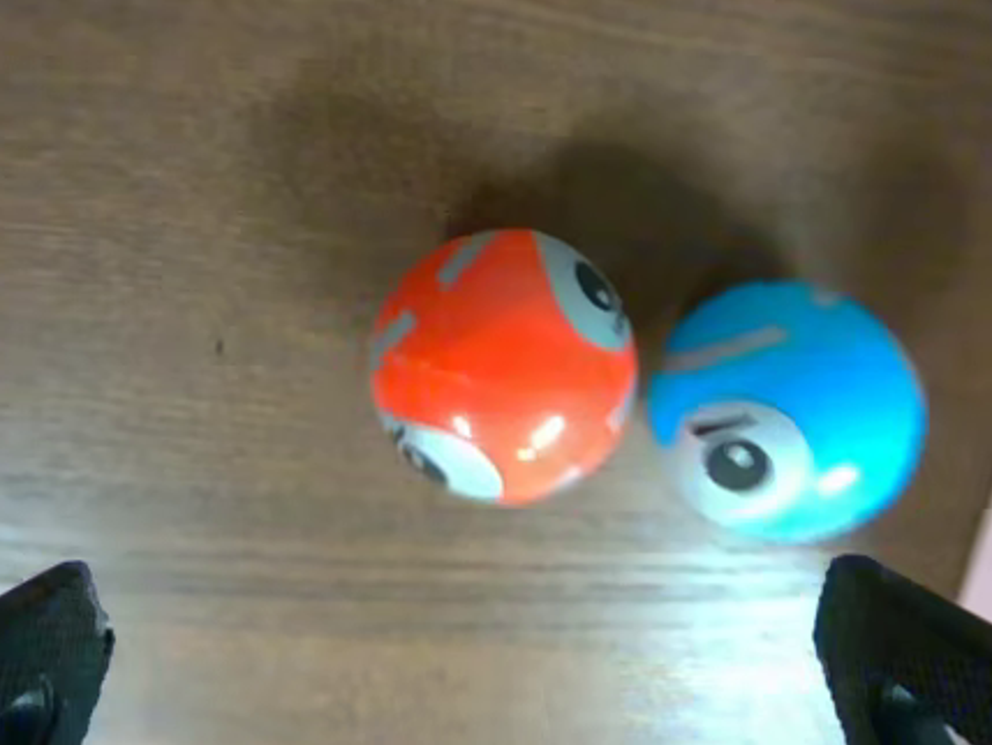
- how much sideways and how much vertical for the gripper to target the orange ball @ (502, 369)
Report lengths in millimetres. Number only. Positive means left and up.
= [-7, 3]
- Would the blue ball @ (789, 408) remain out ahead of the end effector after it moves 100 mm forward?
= No.
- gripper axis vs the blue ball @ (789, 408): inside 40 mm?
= No.
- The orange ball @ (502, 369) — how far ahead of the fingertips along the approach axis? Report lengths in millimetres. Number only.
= 56
